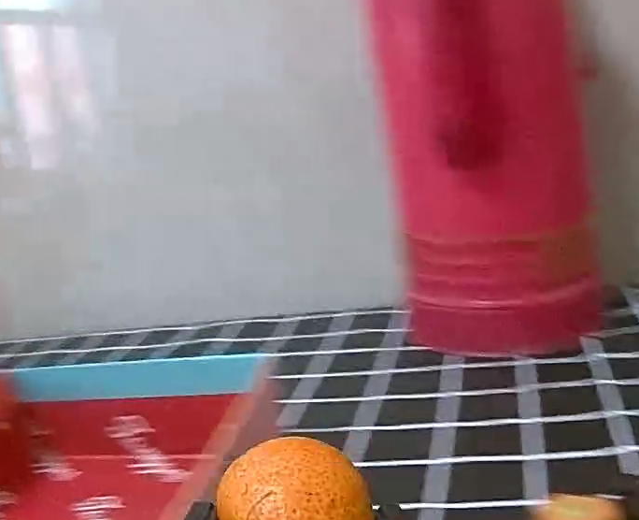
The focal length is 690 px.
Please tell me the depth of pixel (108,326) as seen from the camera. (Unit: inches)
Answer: about 26.0 inches
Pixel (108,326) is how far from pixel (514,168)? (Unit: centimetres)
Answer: about 42.5 centimetres
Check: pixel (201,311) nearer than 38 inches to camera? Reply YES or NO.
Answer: YES
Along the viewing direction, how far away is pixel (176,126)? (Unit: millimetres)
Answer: about 603 millimetres
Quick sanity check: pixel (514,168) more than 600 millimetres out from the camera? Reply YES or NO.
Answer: NO
